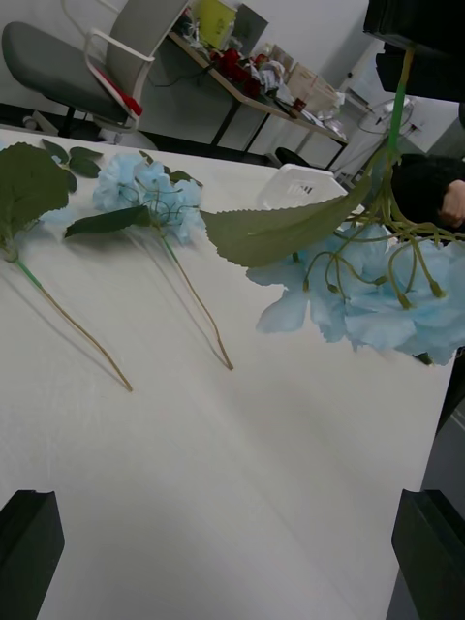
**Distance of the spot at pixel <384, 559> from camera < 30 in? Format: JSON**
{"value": true}

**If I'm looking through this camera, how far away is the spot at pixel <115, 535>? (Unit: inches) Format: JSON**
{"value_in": 10.6}

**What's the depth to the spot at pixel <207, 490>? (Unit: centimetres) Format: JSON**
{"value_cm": 33.1}

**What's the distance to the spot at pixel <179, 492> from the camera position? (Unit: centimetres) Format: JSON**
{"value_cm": 31.6}

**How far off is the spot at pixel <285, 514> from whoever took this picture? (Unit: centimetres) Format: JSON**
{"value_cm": 35.7}

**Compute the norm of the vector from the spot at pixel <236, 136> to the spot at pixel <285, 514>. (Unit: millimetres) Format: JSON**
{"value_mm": 3587}

